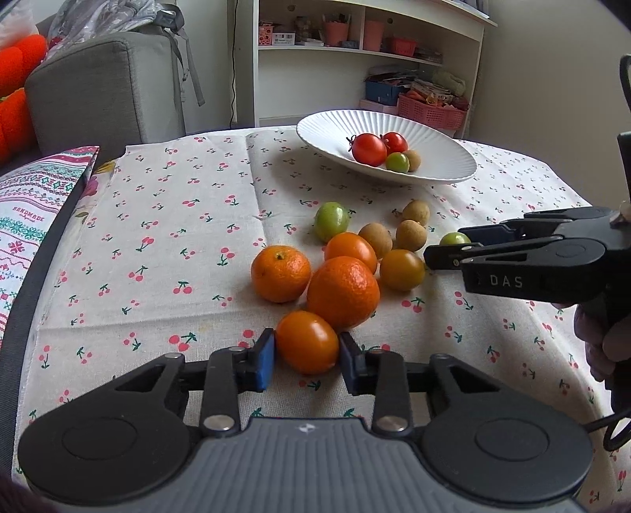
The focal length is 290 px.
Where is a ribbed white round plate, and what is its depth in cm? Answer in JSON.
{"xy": [448, 163], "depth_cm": 30.6}
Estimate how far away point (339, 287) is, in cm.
15.3
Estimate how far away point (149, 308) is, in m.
0.18
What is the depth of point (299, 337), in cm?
14.1
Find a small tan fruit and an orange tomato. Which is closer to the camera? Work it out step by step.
Small tan fruit: pixel (410, 232), depth ≈ 21.7 cm
Orange tomato: pixel (307, 342), depth ≈ 14.0 cm
Depths: 14.0 < 21.7
Closer to the camera: orange tomato
